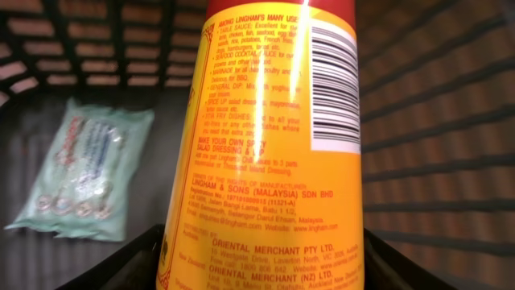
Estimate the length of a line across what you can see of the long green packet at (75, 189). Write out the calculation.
True size ≈ 11.8 cm
Endpoints: (64, 236), (96, 106)
Apparent size = √((96 − 64)² + (236 − 106)²) = 134 px
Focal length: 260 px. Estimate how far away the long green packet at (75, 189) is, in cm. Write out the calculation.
Distance = focal length × true size ÷ apparent size = 260 × 11.8 ÷ 134 = 22.9 cm
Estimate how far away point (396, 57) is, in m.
0.26
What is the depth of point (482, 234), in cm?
21.5
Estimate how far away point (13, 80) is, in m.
0.22
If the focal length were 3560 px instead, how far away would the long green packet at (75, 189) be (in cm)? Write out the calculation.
Distance = focal length × true size ÷ apparent size = 3560 × 11.8 ÷ 134 = 313.5 cm
